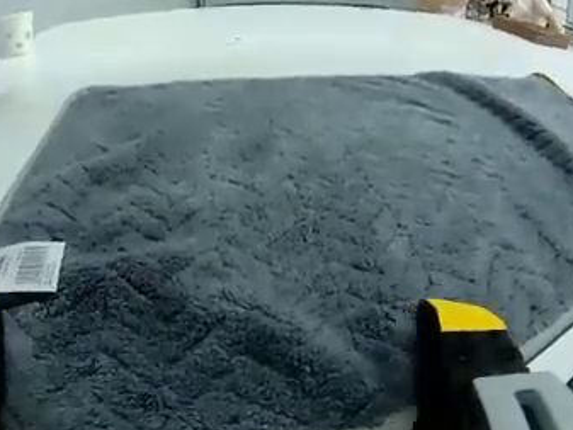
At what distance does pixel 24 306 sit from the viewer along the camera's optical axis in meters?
0.117

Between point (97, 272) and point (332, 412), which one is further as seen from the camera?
point (97, 272)

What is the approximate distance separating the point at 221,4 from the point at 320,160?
2.407 m

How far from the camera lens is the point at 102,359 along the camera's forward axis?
0.361 feet

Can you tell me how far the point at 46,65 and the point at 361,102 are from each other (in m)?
0.460

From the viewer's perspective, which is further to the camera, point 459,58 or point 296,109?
point 459,58

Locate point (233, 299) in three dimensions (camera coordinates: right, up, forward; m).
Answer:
(-0.020, -0.034, 0.140)

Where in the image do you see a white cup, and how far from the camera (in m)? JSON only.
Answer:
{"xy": [9, 34], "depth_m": 0.471}

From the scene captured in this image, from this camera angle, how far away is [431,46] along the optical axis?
1.966 ft

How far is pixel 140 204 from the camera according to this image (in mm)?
180

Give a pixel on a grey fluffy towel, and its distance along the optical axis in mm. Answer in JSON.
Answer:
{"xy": [335, 203], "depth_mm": 197}

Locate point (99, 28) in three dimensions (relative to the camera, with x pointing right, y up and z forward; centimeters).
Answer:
(-44.1, 44.6, 69.2)

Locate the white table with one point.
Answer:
(148,48)

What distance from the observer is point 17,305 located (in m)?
0.116

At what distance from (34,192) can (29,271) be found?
0.072 m

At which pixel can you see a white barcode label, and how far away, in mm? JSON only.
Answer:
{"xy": [16, 267], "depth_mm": 129}

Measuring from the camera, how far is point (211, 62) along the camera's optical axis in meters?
0.417

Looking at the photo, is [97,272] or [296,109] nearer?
[97,272]

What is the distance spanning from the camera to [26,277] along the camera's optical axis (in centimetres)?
12.7

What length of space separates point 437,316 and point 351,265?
2.34 inches

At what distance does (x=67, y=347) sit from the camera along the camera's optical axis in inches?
4.33
